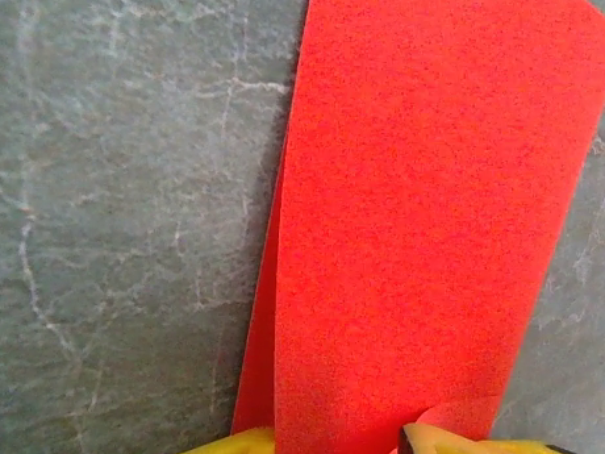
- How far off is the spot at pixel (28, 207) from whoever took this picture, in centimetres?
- 6.5 cm
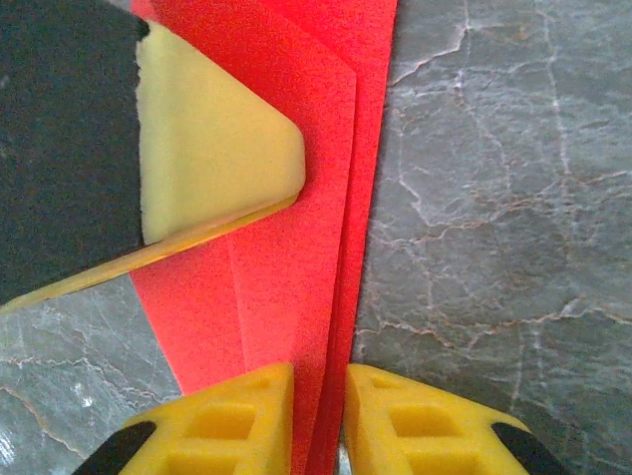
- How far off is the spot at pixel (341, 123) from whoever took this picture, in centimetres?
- 9.0 cm
